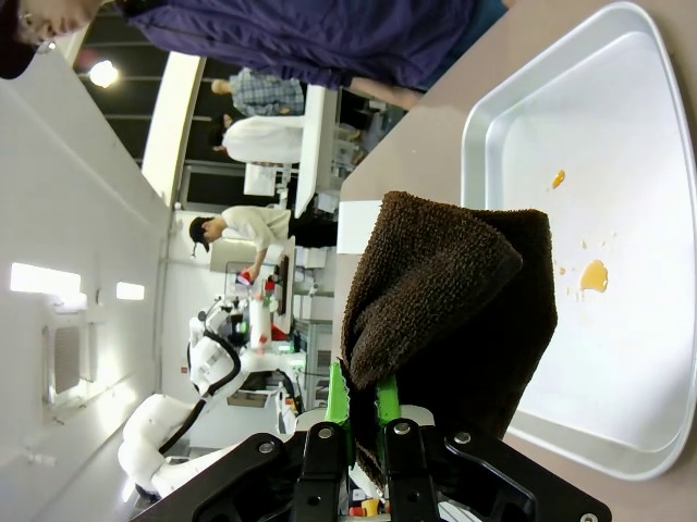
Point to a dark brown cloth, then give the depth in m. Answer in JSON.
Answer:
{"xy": [453, 299], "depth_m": 0.121}

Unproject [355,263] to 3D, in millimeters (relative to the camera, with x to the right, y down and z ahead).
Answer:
(17, -11, 1010)

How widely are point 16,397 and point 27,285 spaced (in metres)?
0.72

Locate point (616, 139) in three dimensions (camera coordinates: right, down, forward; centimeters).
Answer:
(21.8, -10.5, 26.0)

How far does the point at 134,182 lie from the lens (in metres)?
4.05

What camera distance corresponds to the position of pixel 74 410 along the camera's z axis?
100.21 inches

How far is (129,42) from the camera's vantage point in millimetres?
5229

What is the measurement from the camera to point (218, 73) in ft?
20.20

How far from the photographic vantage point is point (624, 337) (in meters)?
0.25

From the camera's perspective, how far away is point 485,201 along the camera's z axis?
0.45m

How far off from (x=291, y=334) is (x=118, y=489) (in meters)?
2.87

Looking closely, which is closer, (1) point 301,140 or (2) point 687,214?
(2) point 687,214

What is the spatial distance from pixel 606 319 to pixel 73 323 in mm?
3404

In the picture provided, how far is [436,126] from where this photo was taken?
1.997 feet

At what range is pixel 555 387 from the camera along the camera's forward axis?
31.5cm

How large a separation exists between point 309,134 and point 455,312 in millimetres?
2123

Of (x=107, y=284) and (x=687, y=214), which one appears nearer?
(x=687, y=214)

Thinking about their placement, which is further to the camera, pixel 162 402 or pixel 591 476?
pixel 162 402
